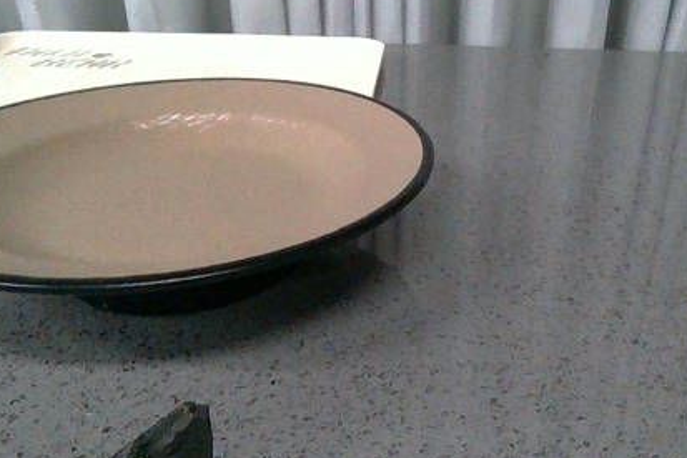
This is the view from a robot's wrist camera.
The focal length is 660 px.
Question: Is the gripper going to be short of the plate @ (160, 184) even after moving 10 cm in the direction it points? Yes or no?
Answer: Yes

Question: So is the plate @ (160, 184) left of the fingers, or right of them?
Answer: Left

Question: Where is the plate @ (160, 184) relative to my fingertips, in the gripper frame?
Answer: Left by 12.8 cm, down by 4.9 cm and forward by 21.4 cm

